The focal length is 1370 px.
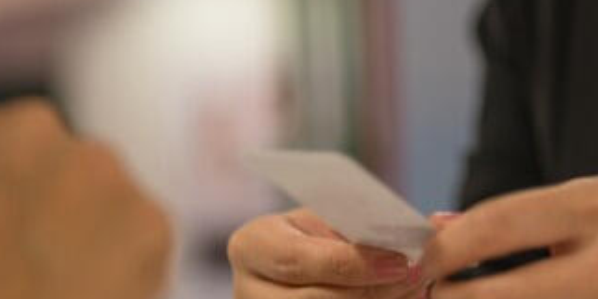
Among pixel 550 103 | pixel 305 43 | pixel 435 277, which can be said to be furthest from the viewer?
pixel 305 43

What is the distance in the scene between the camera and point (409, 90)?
13.8 ft

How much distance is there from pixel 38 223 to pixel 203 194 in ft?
17.3

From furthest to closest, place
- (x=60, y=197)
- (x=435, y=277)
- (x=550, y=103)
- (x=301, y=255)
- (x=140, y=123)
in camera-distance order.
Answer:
1. (x=140, y=123)
2. (x=550, y=103)
3. (x=301, y=255)
4. (x=435, y=277)
5. (x=60, y=197)

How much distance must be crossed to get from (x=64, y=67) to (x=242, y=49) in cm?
146

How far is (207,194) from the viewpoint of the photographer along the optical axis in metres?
5.83

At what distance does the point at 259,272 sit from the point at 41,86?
605 centimetres

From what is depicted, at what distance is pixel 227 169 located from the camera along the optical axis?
5.72m

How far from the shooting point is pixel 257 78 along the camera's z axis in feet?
17.9

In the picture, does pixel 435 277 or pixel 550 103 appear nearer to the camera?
pixel 435 277

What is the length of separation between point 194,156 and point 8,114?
5342 millimetres

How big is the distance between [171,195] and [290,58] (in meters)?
1.22

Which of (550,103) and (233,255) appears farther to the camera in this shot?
(550,103)

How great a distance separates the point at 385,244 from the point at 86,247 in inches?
9.3

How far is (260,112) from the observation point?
540 centimetres

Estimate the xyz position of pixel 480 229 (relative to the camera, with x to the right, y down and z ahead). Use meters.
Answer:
(0.09, 0.04, 0.71)

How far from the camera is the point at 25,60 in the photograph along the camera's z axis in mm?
6884

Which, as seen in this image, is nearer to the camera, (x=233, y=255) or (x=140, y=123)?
(x=233, y=255)

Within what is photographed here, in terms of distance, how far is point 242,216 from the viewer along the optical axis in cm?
564

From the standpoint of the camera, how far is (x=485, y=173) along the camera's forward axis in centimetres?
157

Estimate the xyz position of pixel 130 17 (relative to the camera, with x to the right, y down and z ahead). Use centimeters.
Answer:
(-77, -60, 629)

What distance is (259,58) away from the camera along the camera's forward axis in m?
5.44

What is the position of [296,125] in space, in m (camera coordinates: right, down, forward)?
(-0.01, -0.09, 4.95)
